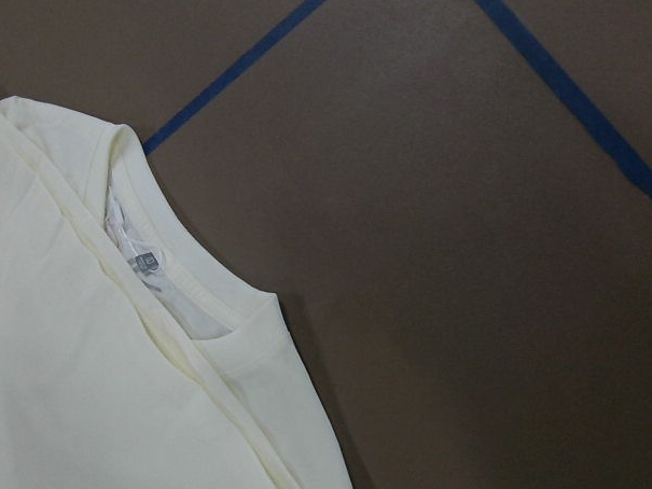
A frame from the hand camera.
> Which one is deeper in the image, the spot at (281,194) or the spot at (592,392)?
The spot at (281,194) sits farther back.
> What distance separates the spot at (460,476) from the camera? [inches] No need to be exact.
Depth: 9 inches.
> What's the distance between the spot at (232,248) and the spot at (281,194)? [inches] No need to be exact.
Looks like 2 inches.
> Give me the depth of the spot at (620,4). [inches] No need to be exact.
9 inches, roughly.
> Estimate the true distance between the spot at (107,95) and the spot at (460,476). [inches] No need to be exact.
It's about 13 inches.
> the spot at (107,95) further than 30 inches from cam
No
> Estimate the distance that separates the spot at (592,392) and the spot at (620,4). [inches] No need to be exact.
~7 inches
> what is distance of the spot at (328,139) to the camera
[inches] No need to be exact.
It's about 11 inches away.
